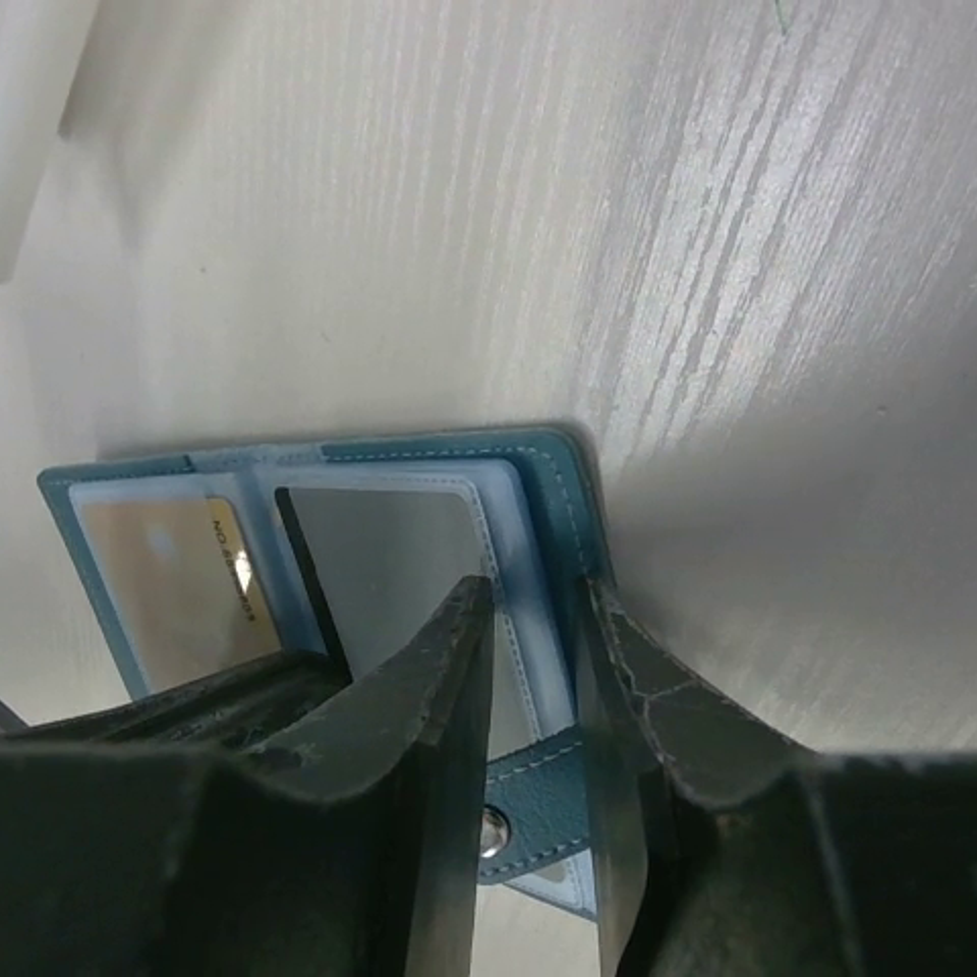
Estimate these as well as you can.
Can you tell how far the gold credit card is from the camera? About 20.5 cm
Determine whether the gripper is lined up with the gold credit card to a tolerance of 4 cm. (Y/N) N
